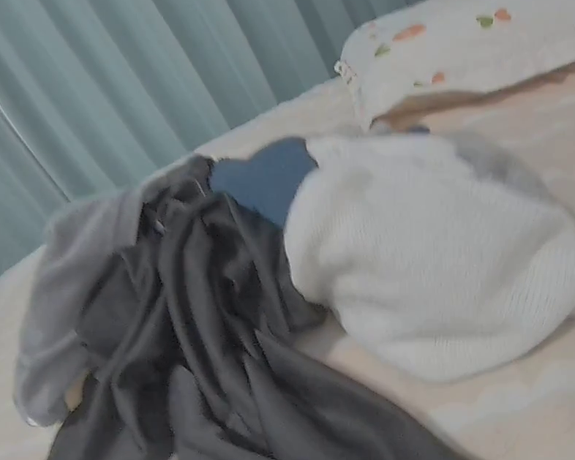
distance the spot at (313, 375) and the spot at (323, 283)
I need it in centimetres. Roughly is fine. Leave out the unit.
5
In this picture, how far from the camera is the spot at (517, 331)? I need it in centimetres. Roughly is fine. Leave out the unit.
15
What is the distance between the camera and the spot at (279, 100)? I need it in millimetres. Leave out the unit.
1391
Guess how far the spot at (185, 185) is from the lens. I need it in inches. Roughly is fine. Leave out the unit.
13
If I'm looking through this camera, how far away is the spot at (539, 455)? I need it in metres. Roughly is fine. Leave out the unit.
0.11
